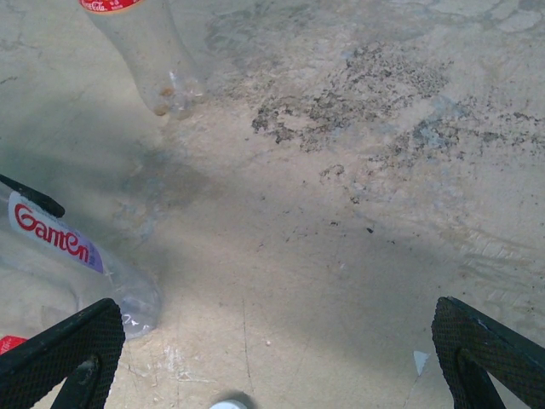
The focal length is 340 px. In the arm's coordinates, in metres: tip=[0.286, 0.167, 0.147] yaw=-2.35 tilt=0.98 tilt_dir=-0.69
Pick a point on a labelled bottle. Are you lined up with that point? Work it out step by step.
Labelled bottle: pixel (139, 25)
Going straight down, the gripper lands at: (307, 353)
Error right in the image: about -0.108 m
Error up in the image: about 0.213 m
Image right, in the arm's axes = (cos(yaw), sin(yaw)) = (cos(-2.35), sin(-2.35)) = (-0.703, -0.711)
Image up, in the arm's axes = (-sin(yaw), cos(yaw)) = (0.711, -0.703)
Move = error right * image right + error up * image up = -0.108 * (-0.703, -0.711) + 0.213 * (0.711, -0.703) = (0.227, -0.073) m
New position = tip + move = (0.286, 0.167) + (0.227, -0.073) = (0.513, 0.094) m
Distance to move = sqrt(0.227^2 + (-0.073)^2) = 0.238 m
Lined up (within 0.02 m)? 0.238 >= 0.02, so no
